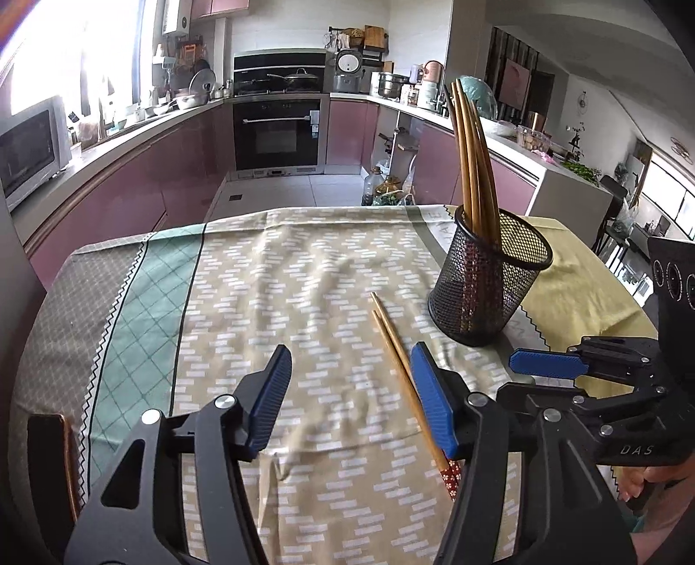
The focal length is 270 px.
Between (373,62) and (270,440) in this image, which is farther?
(373,62)

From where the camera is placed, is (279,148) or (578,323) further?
(279,148)

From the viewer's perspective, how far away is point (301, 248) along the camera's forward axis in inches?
11.69

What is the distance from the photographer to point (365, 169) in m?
2.308

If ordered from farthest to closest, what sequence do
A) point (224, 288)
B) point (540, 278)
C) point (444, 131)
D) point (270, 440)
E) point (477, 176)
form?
point (444, 131) > point (540, 278) > point (224, 288) > point (477, 176) > point (270, 440)

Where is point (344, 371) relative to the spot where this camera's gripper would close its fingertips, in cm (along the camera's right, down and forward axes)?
(-0.5, 3.3, 6.2)

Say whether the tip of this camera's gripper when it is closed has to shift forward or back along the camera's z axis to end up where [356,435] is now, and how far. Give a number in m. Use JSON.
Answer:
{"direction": "forward", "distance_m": 0.026}

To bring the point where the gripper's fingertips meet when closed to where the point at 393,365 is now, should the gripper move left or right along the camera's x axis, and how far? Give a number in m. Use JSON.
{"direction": "right", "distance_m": 0.033}

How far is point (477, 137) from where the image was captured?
7.39 inches

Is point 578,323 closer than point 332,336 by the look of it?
No

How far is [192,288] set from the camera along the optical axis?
0.770 feet

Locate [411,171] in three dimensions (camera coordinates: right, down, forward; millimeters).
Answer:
(362, -654, 1487)

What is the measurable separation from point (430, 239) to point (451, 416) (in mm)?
295

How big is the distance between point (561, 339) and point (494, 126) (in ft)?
3.471

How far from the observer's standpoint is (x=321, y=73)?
1.998 metres

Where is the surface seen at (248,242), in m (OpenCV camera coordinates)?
(-0.120, -0.045, 0.297)

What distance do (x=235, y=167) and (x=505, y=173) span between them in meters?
2.172

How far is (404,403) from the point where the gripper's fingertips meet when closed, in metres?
0.080

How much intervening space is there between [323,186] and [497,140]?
1.626 metres

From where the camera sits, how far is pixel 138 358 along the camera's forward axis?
0.548 feet

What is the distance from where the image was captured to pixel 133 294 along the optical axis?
0.215 metres

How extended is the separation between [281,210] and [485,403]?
0.323 meters

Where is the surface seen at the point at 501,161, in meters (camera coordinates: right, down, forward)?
(0.519, -0.409, 0.748)

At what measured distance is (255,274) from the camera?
0.841ft

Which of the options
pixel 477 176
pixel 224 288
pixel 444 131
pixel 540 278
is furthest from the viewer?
pixel 444 131

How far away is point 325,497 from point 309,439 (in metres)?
0.041

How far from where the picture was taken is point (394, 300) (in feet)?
0.826
